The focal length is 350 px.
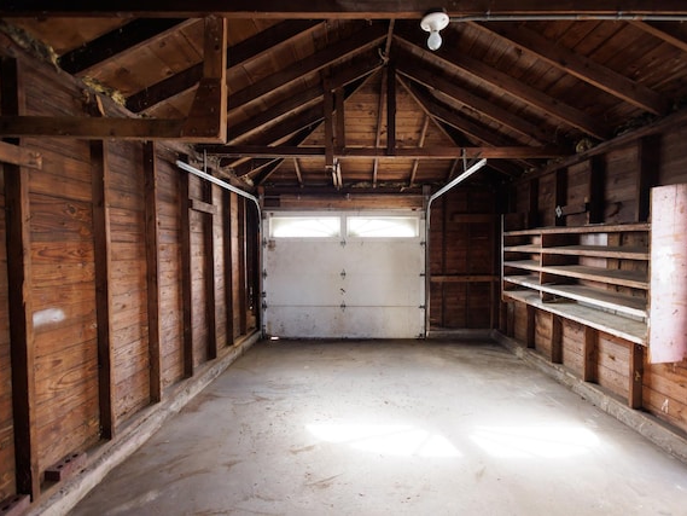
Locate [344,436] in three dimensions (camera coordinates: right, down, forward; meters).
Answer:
(0.01, 1.38, 2.70)

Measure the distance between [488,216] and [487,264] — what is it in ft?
2.57

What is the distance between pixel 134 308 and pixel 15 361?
1.03 metres

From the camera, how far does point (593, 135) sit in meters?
3.18

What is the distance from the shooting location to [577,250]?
10.3 feet

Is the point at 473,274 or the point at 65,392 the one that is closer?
the point at 65,392

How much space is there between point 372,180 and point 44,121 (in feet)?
15.0

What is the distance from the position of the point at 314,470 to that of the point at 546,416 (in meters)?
2.08

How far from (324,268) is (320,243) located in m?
0.43

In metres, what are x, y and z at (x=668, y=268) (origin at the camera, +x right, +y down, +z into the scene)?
(2.10, 0.07, 2.20)

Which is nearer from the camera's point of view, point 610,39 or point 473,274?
point 610,39

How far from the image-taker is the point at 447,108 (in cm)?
415

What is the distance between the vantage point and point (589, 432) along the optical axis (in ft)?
8.95

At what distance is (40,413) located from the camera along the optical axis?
192 centimetres

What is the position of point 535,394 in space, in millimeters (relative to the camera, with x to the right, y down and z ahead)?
(1941, 1376, 3464)

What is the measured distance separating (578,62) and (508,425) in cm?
286

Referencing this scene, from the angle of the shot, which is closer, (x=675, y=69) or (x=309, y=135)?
(x=675, y=69)

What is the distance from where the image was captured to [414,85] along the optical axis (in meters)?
3.93

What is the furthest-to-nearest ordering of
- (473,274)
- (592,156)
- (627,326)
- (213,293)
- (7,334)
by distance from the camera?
(473,274) → (213,293) → (592,156) → (627,326) → (7,334)

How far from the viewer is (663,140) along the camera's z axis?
8.86 feet

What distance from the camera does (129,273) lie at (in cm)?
269

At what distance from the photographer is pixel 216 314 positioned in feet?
14.5

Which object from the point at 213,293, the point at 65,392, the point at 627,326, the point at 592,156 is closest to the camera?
the point at 65,392
